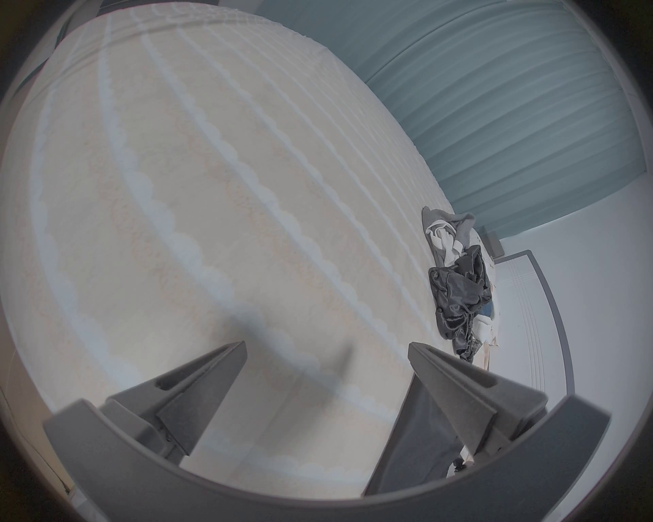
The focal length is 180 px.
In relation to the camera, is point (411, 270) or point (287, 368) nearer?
point (287, 368)

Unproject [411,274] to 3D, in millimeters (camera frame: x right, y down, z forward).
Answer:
(142, 22, 271)

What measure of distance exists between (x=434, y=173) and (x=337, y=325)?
61.02 inches

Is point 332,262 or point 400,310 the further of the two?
point 400,310

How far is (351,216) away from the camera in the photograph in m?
0.208

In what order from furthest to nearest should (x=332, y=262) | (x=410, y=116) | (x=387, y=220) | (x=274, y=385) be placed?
(x=410, y=116)
(x=387, y=220)
(x=332, y=262)
(x=274, y=385)

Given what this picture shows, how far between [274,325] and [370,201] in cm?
21.9

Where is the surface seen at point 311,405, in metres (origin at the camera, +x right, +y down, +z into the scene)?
(-0.010, 0.109, 0.110)

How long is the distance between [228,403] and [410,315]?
0.777 ft

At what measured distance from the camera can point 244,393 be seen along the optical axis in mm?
87

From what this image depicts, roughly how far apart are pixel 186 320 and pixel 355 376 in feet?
0.469

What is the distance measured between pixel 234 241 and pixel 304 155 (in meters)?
0.139

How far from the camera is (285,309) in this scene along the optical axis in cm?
12.4

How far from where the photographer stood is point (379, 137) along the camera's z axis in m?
0.414

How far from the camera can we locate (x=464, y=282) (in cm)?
30.5

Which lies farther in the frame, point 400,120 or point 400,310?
point 400,120

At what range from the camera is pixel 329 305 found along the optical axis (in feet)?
0.491

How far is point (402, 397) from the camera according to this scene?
0.578 feet

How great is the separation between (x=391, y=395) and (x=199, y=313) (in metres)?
0.209

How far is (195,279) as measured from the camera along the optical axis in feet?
0.299

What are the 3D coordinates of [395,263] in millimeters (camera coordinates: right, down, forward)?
(100, 4, 243)

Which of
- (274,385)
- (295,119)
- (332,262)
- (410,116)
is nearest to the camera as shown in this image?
(274,385)

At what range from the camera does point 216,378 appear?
60 millimetres
